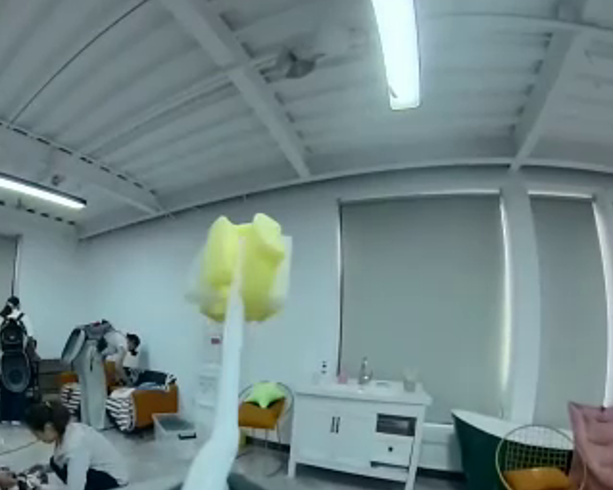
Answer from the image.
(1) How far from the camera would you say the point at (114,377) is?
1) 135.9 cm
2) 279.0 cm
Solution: 2) 279.0 cm
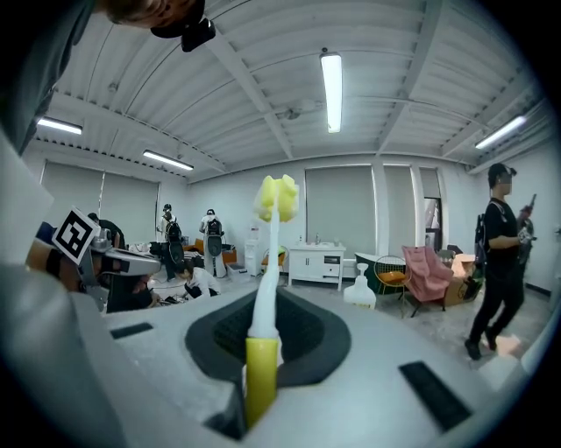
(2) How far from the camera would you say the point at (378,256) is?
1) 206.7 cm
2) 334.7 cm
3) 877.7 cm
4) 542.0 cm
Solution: 1) 206.7 cm
